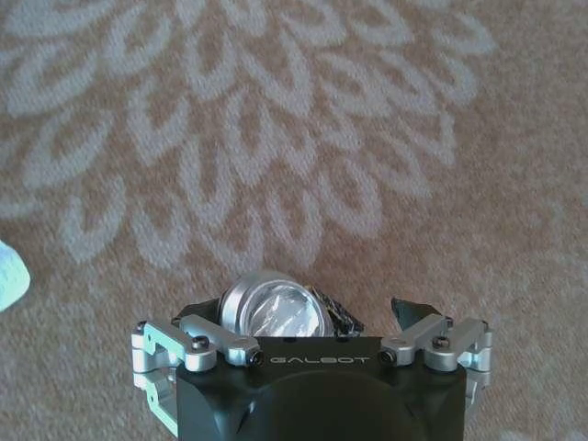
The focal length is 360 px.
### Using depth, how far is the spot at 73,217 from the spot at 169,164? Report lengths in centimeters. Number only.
6.7

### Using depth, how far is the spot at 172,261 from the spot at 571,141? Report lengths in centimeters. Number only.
33.1

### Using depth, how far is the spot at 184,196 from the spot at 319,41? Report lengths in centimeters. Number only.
15.2

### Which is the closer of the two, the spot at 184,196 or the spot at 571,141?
spot at 184,196

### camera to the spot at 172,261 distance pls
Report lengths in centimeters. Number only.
23.0

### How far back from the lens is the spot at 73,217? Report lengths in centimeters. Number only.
22.1

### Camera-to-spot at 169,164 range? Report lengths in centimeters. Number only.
23.6

